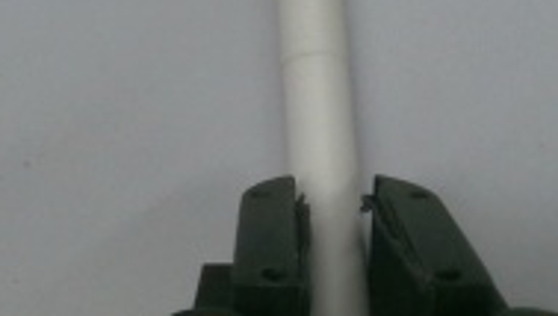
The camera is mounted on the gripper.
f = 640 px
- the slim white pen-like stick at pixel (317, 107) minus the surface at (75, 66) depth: -3.6cm
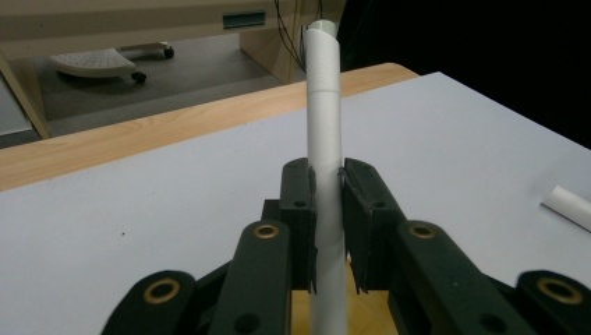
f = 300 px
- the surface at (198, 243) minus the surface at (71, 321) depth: 5.1cm
